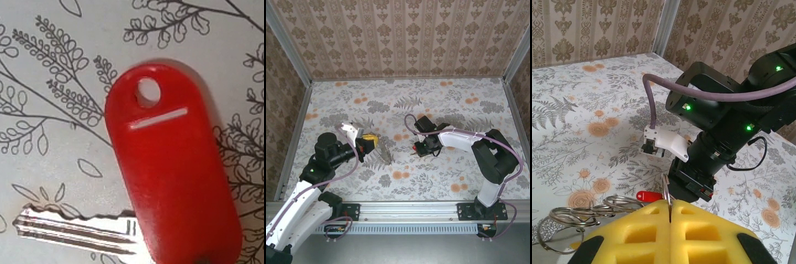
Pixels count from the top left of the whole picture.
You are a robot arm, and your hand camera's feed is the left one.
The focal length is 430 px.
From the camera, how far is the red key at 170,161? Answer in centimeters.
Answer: 9.2 cm
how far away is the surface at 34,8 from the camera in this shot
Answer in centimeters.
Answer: 9.9 cm
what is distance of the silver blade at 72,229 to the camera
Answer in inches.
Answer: 4.2 in
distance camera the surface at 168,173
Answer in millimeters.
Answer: 92 mm
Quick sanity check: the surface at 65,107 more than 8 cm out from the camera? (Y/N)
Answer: Y
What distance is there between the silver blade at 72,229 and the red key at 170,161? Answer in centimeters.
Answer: 3.2 cm
